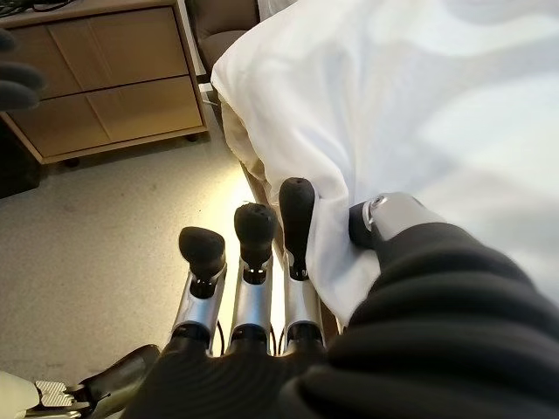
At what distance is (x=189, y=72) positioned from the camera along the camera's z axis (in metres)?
0.763

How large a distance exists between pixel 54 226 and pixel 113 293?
11.44 inches

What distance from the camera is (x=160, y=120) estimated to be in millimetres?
832

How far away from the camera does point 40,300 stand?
1.850 feet

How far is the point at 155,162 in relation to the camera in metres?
0.801

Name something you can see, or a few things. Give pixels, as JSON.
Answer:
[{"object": "cloth", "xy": [419, 104]}]

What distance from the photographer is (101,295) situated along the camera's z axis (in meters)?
0.560

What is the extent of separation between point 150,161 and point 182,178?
137mm

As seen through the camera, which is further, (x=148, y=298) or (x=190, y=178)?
(x=190, y=178)

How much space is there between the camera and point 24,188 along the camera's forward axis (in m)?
0.781

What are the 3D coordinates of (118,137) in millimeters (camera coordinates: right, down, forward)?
(-487, -225, 827)

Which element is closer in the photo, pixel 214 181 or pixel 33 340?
pixel 33 340

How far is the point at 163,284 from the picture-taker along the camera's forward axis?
0.561 metres

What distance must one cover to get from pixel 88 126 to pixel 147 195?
0.937 ft

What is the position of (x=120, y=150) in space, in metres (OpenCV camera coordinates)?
(-0.495, -0.191, 0.849)

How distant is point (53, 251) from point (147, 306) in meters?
0.303

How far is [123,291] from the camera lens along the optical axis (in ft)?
1.834

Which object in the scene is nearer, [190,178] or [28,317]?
[28,317]
